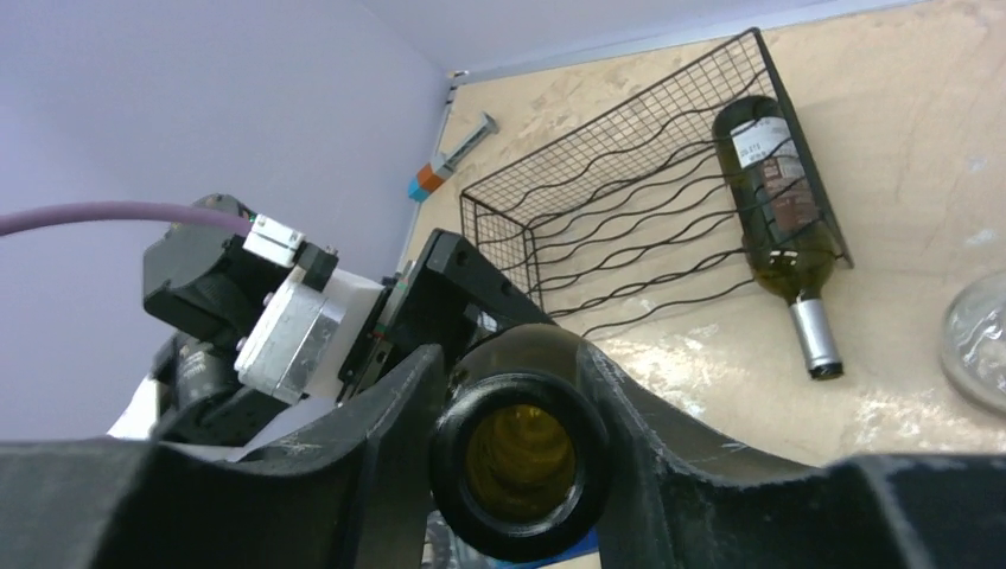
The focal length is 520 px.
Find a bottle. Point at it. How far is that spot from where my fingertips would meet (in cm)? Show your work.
Where the fingertips would meet: pixel (505, 382), depth ≈ 14.8 cm
Bottle: pixel (787, 236), depth ≈ 46.6 cm
Ahead = object depth − fingertip depth = 46.6 − 14.8 = 31.8 cm
Right of the fingertips ≈ 25.2 cm
Down from the fingertips ≈ -7.6 cm
Total distance = √(ahead² + right² + down²) = √(31.8² + 25.2² + (-7.6)²) = 41.3 cm
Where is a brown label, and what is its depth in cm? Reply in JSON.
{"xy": [787, 186], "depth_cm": 47.8}
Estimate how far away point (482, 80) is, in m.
0.945
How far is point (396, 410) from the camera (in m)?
0.094
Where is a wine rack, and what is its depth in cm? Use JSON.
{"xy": [602, 218], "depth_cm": 69.6}
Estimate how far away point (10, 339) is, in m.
0.609
